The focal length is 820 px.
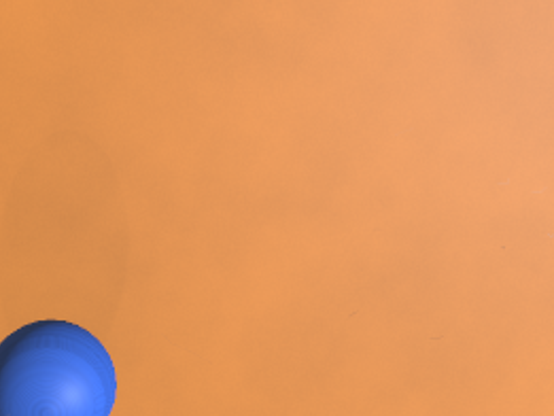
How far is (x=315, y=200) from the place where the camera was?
261mm

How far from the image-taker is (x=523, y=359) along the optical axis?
28.7 centimetres

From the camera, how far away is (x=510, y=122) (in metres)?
0.269

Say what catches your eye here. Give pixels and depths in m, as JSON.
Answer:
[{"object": "ball", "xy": [49, 385], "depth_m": 0.217}]

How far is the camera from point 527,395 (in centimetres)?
29.0
